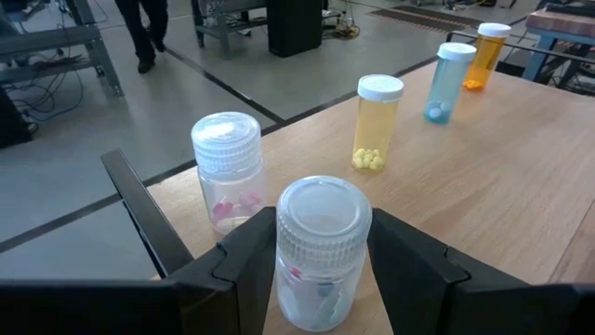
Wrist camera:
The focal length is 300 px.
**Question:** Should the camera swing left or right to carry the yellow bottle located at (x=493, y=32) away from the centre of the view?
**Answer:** left

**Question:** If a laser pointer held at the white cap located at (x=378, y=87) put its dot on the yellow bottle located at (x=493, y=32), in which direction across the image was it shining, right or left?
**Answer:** right

